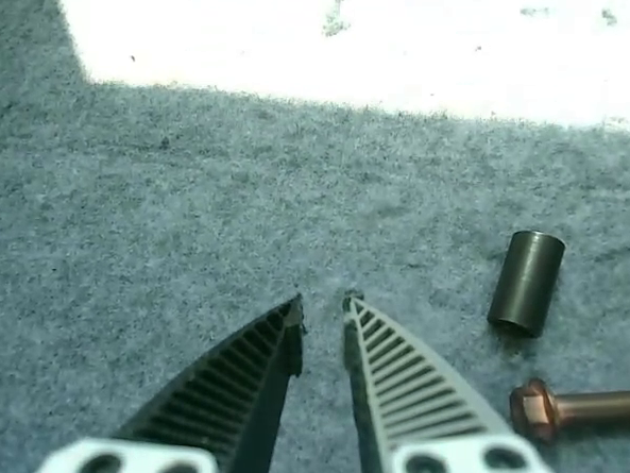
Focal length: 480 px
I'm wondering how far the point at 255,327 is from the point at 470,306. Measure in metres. The distance is about 0.093 m.
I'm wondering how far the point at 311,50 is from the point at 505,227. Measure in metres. The distance is about 0.118 m.
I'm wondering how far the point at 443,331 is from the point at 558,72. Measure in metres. The distance is about 0.120 m.
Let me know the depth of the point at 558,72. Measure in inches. 7.9 in, roughly.
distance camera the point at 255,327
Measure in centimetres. 11.8 cm, roughly.
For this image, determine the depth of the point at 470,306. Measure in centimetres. Estimated at 17.7 cm.
